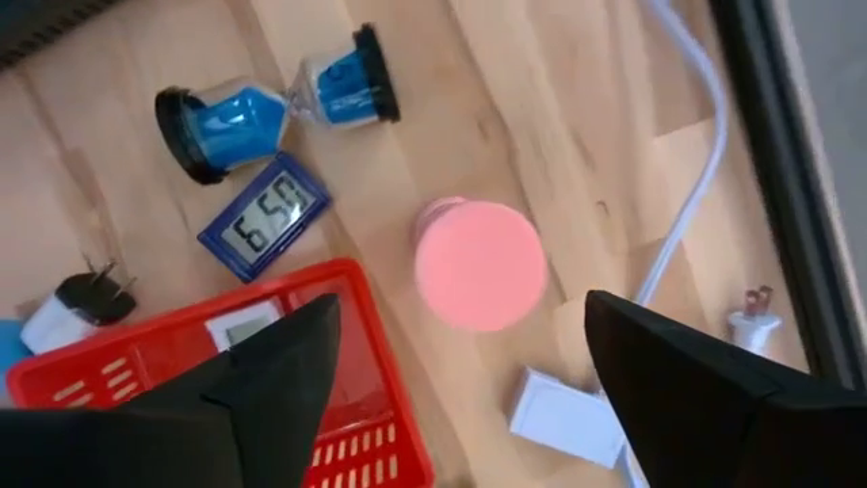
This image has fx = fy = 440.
> Side offset from my fingertips to the blue digital clock (metres)?
0.097 m to the left
> Compute the distance along the gripper's forward axis from the finger tips to the blue digital clock. (in metres)
0.116 m
